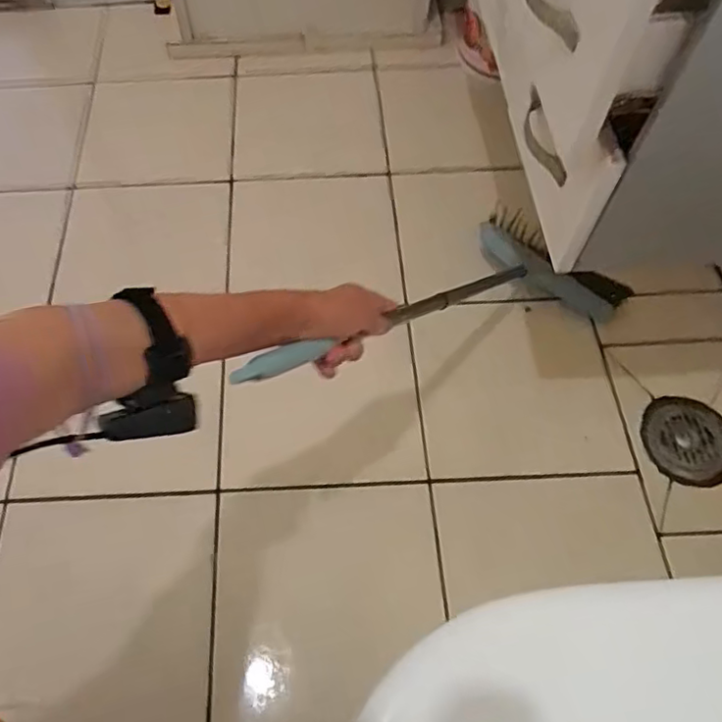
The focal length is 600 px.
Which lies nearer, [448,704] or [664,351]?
[448,704]

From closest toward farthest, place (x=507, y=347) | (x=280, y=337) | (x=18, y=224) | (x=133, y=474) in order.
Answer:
(x=280, y=337) < (x=133, y=474) < (x=507, y=347) < (x=18, y=224)

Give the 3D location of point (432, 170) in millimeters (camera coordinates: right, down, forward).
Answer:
(137, -372, 1187)

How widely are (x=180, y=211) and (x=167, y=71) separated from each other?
451 mm

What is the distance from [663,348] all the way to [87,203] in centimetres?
109.4

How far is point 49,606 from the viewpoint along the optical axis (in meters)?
0.770

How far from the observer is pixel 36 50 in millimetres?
1567

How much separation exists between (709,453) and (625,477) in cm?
14.2

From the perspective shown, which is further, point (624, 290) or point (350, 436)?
point (624, 290)

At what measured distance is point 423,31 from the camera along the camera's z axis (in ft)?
4.398

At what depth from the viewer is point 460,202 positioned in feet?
4.065

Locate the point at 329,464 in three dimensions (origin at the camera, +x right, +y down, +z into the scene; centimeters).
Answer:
(-4.8, 15.2, 88.8)

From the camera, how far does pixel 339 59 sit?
138.8 centimetres

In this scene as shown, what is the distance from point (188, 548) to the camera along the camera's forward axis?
32.75 inches

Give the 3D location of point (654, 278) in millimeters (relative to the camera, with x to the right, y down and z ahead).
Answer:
(492, -140, 1050)

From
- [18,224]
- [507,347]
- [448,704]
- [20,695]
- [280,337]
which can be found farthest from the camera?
[18,224]

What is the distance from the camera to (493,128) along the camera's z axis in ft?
3.845

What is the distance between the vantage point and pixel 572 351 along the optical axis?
997mm

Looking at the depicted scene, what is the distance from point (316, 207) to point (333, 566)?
72.2cm

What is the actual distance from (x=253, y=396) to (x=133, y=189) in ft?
1.843

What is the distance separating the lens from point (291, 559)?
32.97 inches

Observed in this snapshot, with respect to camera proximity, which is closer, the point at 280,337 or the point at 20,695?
the point at 280,337
